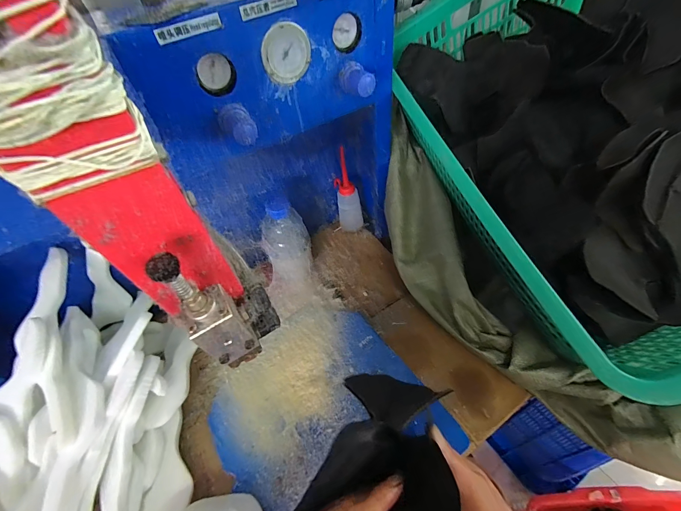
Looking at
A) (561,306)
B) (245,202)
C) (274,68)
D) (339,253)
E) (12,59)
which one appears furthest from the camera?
(339,253)

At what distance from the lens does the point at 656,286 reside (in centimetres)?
37.0

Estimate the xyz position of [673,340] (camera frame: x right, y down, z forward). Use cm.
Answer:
(38.3, 9.7, 35.9)

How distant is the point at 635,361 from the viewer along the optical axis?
13.38 inches

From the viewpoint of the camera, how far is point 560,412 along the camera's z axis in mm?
439

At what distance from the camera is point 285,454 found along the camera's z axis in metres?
0.445

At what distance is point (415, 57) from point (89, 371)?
2.196 feet

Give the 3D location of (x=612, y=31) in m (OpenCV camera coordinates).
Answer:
(0.383, -0.316, 0.441)

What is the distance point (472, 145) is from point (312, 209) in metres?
0.330

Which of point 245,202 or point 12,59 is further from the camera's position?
point 245,202

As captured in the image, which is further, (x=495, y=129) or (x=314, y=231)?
(x=314, y=231)

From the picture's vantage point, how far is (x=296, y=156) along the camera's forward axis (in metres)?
0.568

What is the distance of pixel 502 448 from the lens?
92.3 centimetres

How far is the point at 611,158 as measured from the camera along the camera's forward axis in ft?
1.142

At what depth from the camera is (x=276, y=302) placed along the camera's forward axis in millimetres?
608

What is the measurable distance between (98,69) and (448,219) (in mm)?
459

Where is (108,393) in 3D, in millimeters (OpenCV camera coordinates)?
(-299, 178, 404)

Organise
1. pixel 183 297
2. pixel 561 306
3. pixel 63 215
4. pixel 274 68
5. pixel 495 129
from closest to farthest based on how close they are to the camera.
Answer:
pixel 63 215 → pixel 183 297 → pixel 561 306 → pixel 274 68 → pixel 495 129

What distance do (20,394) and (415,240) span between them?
23.27 inches

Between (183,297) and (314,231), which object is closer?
(183,297)

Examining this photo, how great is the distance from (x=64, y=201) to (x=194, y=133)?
0.230m

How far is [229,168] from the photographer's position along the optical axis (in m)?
0.512

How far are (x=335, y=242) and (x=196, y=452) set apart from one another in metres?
0.437
